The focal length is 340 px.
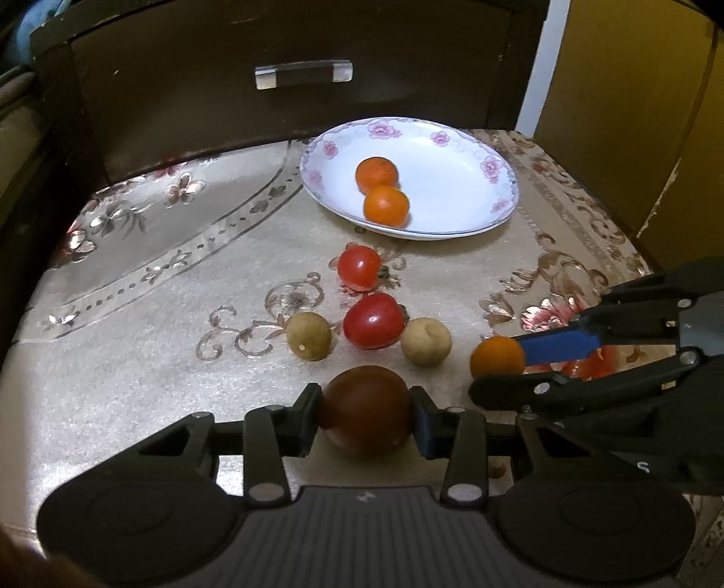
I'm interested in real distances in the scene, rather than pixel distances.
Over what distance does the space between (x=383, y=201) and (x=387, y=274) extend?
2.01 inches

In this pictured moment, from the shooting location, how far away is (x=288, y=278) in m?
0.221

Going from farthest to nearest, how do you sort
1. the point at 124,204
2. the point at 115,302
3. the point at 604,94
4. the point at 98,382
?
the point at 604,94, the point at 124,204, the point at 115,302, the point at 98,382

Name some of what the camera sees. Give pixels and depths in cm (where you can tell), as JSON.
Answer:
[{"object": "dark brown-red fruit", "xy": [365, 409], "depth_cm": 12.1}, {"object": "white flowered plate", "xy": [471, 198], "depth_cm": 26.7}, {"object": "yellow wall", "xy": [633, 113]}, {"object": "metal handle", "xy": [303, 74], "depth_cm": 24.4}, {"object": "beige flowered cloth", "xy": [136, 317], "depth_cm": 19.3}]

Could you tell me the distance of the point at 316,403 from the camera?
0.128m

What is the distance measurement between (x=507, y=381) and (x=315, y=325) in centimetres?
10.2

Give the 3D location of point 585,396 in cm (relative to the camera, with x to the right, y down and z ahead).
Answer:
(8.1, 3.0, 10.1)

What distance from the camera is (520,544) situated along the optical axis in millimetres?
43

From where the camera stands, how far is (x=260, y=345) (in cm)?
19.0

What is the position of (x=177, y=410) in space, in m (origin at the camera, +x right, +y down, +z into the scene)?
(-0.104, 0.054, 0.162)

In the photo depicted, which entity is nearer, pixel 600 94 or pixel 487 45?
pixel 487 45

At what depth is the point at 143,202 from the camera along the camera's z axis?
0.847 ft

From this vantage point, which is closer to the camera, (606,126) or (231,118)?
(231,118)

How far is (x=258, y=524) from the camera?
5.0 centimetres

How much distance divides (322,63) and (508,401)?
30.8cm

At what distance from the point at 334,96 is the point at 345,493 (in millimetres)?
340

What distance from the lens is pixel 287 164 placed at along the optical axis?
29.2cm

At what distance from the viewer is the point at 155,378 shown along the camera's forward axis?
0.171 m
